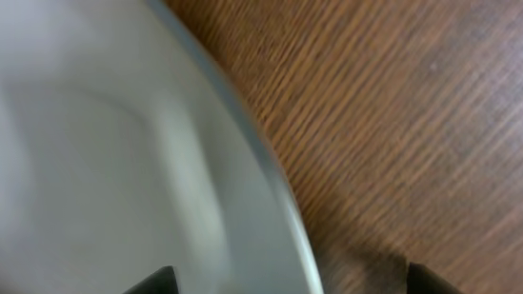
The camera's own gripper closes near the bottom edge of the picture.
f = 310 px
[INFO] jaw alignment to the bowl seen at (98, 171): left by 7 centimetres / up by 3 centimetres
